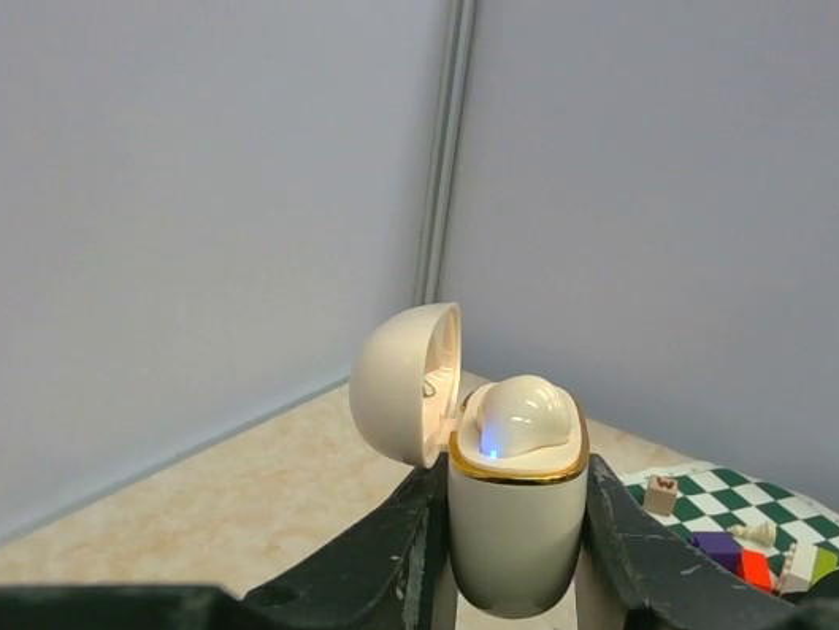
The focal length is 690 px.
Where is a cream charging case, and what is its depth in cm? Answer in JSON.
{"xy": [519, 492], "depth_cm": 10.0}
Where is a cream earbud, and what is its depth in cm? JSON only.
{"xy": [524, 421], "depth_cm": 10.7}
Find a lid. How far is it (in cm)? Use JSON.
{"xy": [406, 372], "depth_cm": 11.5}
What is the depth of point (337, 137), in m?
0.78
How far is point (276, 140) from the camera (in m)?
0.70
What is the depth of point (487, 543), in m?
0.10
